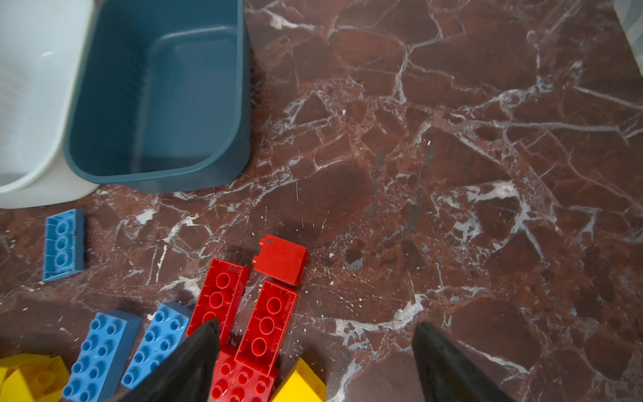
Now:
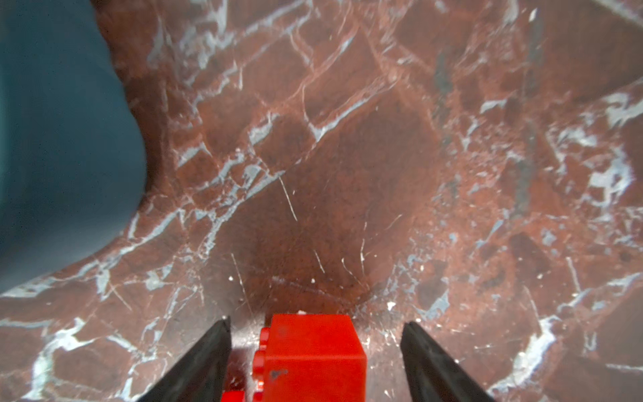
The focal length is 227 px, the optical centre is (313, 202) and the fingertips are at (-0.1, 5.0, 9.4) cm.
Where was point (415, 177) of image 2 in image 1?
[357, 197]
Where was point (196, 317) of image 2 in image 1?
[241, 229]
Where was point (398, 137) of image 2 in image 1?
[353, 178]
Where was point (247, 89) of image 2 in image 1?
[294, 145]
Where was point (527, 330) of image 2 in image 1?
[406, 297]
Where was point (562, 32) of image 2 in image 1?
[444, 153]
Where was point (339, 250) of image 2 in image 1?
[313, 220]
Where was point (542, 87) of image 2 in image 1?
[430, 173]
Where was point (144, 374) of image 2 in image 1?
[211, 247]
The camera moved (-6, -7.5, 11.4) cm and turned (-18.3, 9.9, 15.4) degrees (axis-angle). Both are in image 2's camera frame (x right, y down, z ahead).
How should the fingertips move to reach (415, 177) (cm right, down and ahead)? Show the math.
Same point in image 1: (357, 197)
Lens distortion: small
Corrected for the turn = (357, 197) rotated by (18.3, -9.9, -15.4) degrees = (306, 116)
Parallax in x = 306 - 415 = -109 px
Pixels from centre = 306 - 313 = -7 px
Depth = (focal length * move right - pixels from centre * move ahead) / parallax = (227 * (-6) - (-7) * 11.4) / (-109) = (-1362 - (-79.8)) / (-109) = -1282.2 / (-109) = 11.8 cm
Right of the camera = (x - centre x) * depth / focal length = (415 - 313) * 11.8 / 227 = 5.3 cm
Down from the camera = (y - centre y) * depth / focal length = (177 - 202) * 11.8 / 227 = -1.3 cm
From the fingertips = (right, down, depth) - fingertips = (5.3, -1.3, 11.8) - (-0.1, 5.0, 9.4) = (5.4, -6.3, 2.4) cm
Is that point where the fingertips would close? no
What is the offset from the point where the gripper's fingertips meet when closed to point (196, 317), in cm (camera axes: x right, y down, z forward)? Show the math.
Same point in image 1: (241, 229)
Lens distortion: small
Corrected for the turn = (241, 229) rotated by (18.3, -9.9, -15.4) degrees = (196, 181)
Parallax in y = 181 - 317 = -136 px
Pixels from centre = 181 - 202 = -21 px
Depth = (focal length * move down - pixels from centre * move ahead) / parallax = (227 * (-7.5) - (-21) * 11.4) / (-136) = (-1702.5 - (-239.4)) / (-136) = -1463.1 / (-136) = 10.8 cm
Right of the camera: about -5.6 cm
Down from the camera: about 5.1 cm
From the fingertips = (right, down, depth) - fingertips = (-5.6, 5.1, 10.8) - (-0.1, 5.0, 9.4) = (-5.5, 0.1, 1.4) cm
Is that point where the fingertips would close? no
